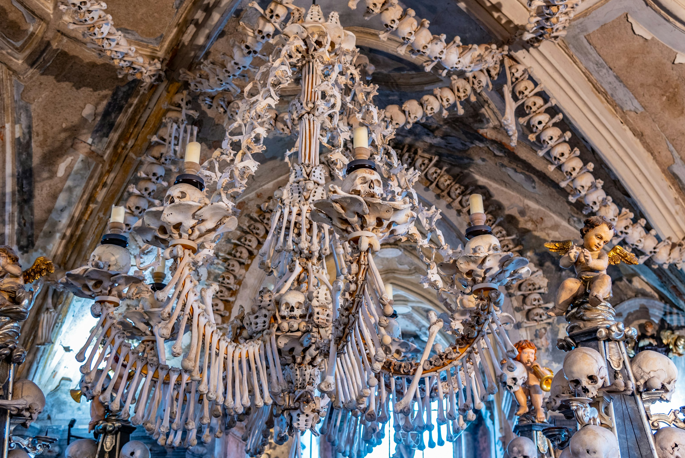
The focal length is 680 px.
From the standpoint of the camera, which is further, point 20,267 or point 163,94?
point 163,94

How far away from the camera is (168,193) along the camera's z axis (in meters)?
2.19

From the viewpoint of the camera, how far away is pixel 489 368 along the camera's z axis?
93.3 inches

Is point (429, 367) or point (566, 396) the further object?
point (429, 367)

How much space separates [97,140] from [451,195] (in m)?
2.78

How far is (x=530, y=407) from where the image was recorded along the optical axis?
3507 millimetres

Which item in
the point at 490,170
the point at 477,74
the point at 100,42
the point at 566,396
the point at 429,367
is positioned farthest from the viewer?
the point at 490,170

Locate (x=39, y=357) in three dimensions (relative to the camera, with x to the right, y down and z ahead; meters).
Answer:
(-2.10, 0.89, 4.69)

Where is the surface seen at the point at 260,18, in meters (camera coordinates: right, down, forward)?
(-0.41, -1.05, 3.36)

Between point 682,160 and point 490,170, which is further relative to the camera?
point 490,170

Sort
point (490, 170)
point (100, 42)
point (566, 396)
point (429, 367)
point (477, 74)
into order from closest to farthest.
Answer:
point (566, 396), point (429, 367), point (100, 42), point (477, 74), point (490, 170)

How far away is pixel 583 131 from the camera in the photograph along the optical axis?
14.4 feet

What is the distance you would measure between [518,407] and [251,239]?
295 cm

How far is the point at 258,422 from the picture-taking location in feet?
9.04

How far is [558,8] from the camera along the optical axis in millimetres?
3637

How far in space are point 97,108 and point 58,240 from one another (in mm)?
948

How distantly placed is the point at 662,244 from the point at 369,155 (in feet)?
8.87

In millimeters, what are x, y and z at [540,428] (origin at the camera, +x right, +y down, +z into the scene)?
(926, 931, 3185)

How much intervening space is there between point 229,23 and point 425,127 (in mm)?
1739

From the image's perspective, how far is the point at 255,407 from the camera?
262 centimetres

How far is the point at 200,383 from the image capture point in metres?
2.30

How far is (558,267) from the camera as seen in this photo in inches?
210

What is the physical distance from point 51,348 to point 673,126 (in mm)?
4471
